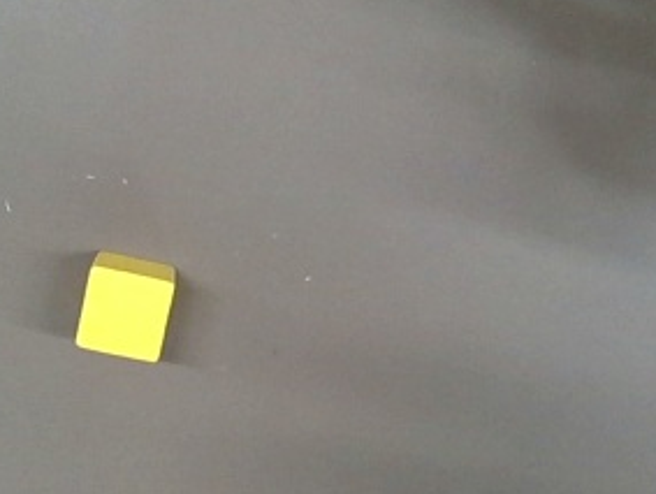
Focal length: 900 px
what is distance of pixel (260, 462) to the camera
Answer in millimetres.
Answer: roughly 593 mm
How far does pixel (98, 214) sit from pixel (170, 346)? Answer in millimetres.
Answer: roughly 96 mm
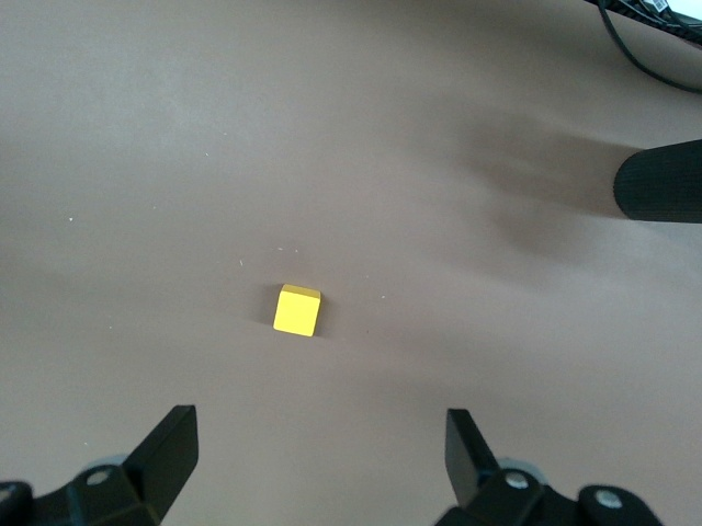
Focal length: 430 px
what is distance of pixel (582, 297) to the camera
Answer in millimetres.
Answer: roughly 589 mm
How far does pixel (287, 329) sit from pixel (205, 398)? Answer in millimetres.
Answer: roughly 169 mm
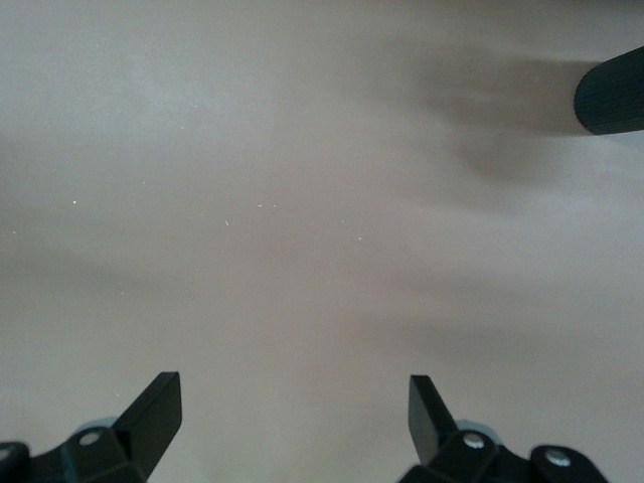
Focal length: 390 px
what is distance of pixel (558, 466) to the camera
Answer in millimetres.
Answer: roughly 93 mm
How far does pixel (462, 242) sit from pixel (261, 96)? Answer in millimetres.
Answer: roughly 350 mm
